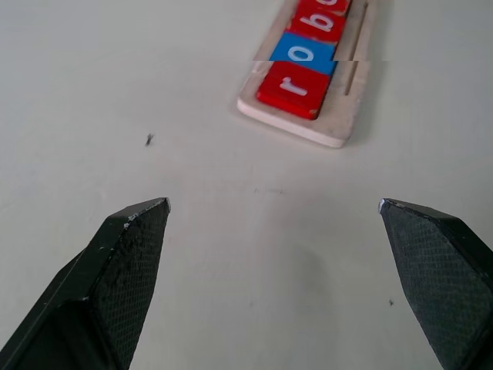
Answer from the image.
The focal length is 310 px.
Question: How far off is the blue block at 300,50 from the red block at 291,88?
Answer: 3.3cm

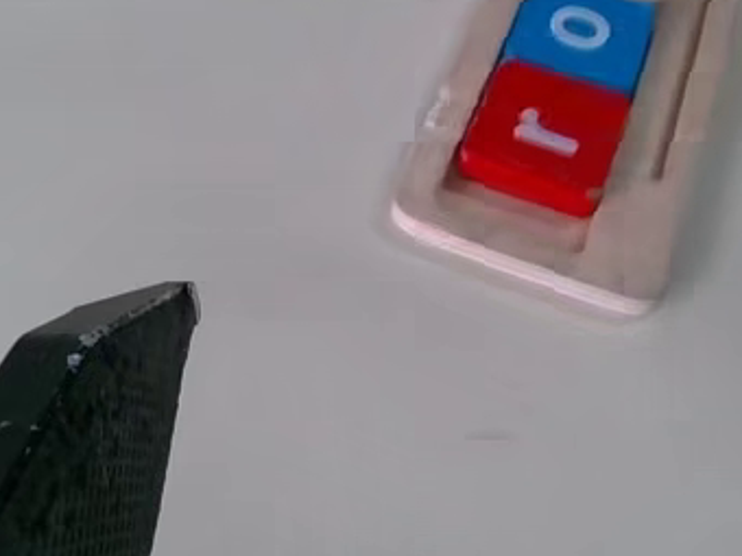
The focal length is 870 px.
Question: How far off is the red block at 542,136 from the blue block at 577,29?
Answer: 3.5cm

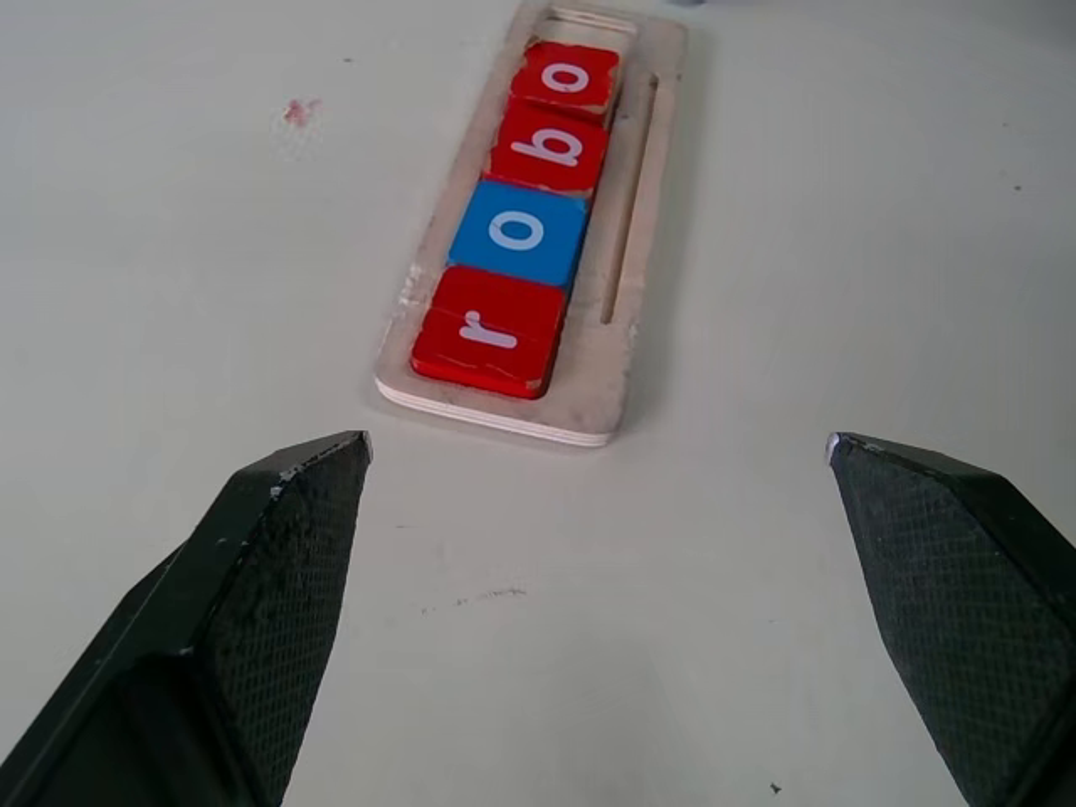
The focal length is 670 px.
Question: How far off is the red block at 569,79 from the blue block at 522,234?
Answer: 6.4cm

